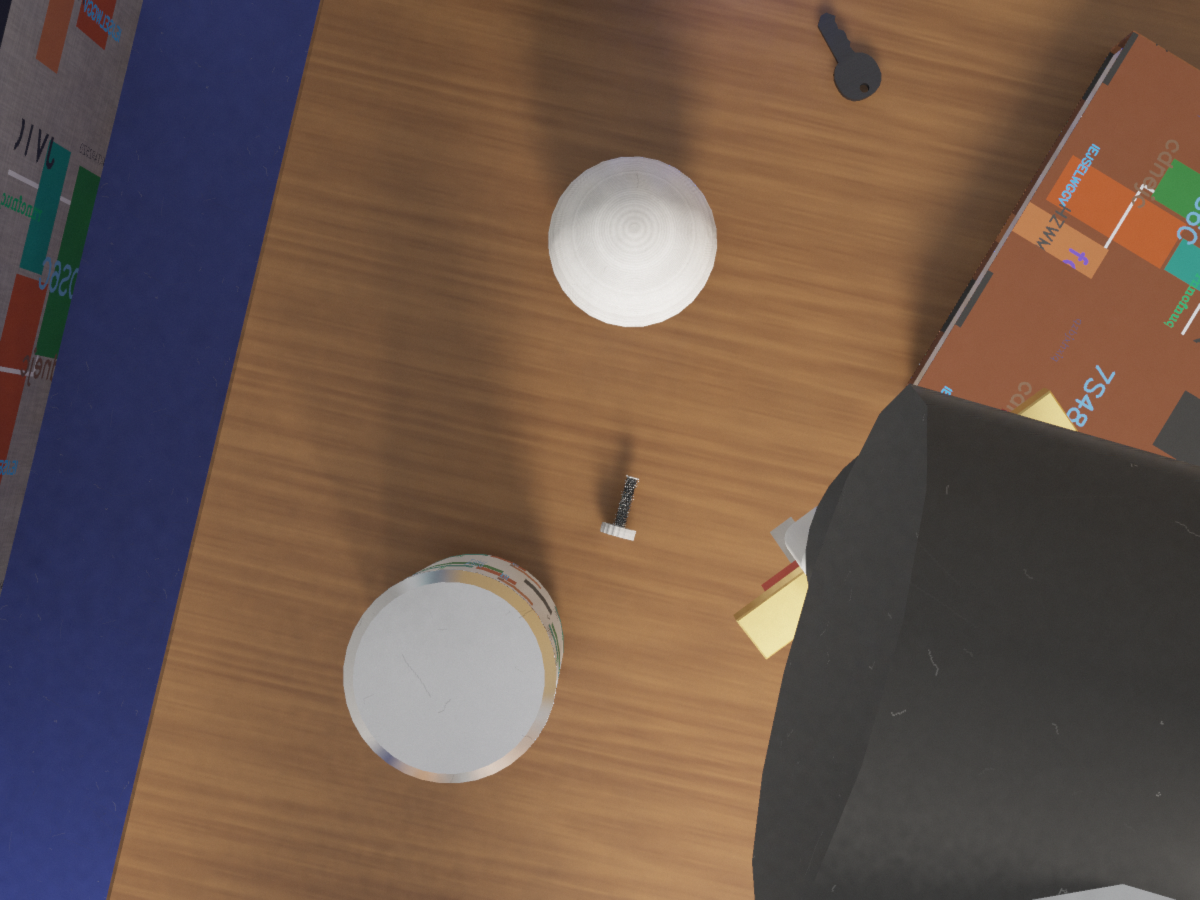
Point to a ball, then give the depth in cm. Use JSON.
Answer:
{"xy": [632, 241], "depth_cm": 57.0}

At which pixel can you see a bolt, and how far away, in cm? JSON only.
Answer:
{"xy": [622, 513], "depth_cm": 62.5}

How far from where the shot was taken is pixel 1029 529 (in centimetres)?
24.6

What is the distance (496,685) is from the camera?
0.524 m

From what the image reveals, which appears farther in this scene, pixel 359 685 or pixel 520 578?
pixel 520 578

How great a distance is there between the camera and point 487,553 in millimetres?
634

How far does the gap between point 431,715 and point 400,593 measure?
43mm

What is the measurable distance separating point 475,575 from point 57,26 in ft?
2.810

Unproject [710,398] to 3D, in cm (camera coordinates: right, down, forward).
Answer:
(4.6, -2.1, 63.5)

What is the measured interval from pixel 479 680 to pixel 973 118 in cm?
31.5

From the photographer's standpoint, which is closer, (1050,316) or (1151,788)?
(1151,788)

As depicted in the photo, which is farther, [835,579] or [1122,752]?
[835,579]

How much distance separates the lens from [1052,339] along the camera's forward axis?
0.608m

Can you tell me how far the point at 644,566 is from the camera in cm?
63.4

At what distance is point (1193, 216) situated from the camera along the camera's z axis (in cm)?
60.9

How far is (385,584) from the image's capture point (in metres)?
0.634

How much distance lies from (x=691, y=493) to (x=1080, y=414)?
0.159m

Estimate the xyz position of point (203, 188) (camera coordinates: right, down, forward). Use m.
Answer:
(-0.354, -0.234, 1.360)

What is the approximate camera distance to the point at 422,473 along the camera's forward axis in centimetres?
63.5
